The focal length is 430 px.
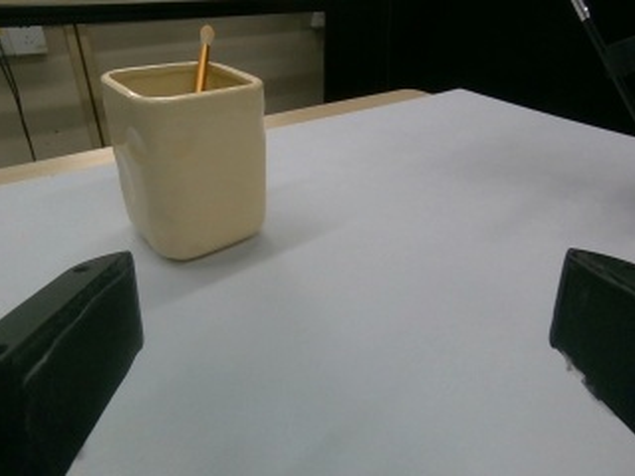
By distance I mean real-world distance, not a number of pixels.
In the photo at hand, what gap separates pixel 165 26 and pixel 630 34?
1297mm

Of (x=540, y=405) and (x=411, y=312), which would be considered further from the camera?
(x=411, y=312)

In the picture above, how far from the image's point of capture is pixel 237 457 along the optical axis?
0.586 feet

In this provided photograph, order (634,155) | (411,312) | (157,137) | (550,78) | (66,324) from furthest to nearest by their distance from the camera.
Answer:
(550,78)
(634,155)
(411,312)
(157,137)
(66,324)

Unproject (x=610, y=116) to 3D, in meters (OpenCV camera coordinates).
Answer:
(0.672, -0.281, 1.005)

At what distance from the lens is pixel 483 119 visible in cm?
57.5

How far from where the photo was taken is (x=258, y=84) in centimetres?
25.9

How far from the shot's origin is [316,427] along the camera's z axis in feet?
0.633

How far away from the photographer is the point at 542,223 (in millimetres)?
356

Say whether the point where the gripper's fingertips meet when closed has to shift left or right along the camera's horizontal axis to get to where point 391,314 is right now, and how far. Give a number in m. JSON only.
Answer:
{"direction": "right", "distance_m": 0.038}

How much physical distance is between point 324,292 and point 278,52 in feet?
5.548

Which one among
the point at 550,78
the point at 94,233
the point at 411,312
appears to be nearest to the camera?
the point at 411,312

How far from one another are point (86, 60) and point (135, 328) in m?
1.494

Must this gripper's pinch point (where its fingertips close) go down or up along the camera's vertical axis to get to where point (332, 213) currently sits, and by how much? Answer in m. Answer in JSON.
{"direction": "up", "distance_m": 0.028}

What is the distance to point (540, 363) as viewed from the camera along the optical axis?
0.756 ft

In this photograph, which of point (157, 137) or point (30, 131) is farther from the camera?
point (30, 131)

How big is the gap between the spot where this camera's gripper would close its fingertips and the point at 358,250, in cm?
19.8

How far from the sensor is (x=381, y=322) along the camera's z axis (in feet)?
0.824

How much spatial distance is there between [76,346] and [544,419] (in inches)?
8.26

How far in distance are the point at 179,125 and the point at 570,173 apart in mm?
393

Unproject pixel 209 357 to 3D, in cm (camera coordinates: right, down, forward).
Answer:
(-5.6, 6.3, 22.2)

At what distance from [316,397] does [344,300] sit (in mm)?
73

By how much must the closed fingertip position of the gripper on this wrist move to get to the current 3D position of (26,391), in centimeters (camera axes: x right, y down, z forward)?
(-4.3, 1.2, -6.0)

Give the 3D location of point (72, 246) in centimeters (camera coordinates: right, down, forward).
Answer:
(-17.3, 0.6, 29.7)

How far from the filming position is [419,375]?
0.721ft

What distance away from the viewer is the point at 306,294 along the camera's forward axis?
268 mm

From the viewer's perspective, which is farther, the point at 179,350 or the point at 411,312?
the point at 411,312
